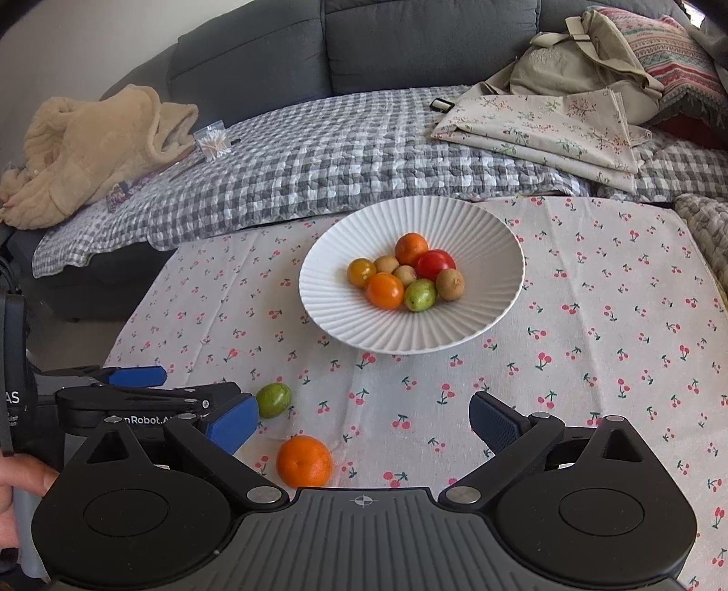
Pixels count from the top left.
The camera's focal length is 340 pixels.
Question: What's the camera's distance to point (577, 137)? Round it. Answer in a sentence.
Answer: The camera sees point (577, 137) at a depth of 38cm.

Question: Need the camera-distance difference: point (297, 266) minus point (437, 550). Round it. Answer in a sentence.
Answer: The front-to-back separation from point (437, 550) back to point (297, 266) is 37cm.

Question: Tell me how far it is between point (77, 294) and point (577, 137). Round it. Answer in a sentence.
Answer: The real-world distance between point (77, 294) and point (577, 137) is approximately 145cm.

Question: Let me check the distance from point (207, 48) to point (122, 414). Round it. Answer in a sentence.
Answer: The 3D distance between point (207, 48) and point (122, 414) comes to 120cm.

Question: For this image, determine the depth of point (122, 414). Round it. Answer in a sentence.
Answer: Judging by eye, point (122, 414) is 14cm from the camera.

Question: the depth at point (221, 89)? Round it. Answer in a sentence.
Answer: The distance from the camera to point (221, 89) is 82cm.

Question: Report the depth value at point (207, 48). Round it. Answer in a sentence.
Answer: The range from the camera to point (207, 48) is 78cm.

